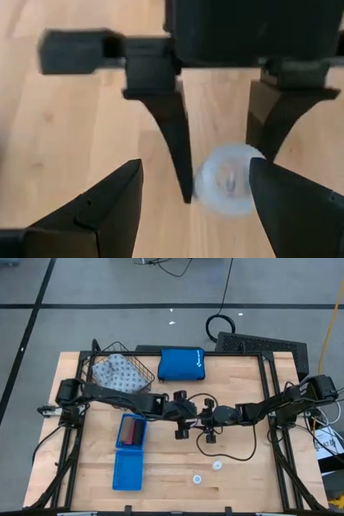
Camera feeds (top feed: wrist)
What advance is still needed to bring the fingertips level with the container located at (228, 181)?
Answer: 2.1 cm from the fingertips.
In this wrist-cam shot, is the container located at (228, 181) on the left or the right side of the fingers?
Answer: Pretty sure it's right.
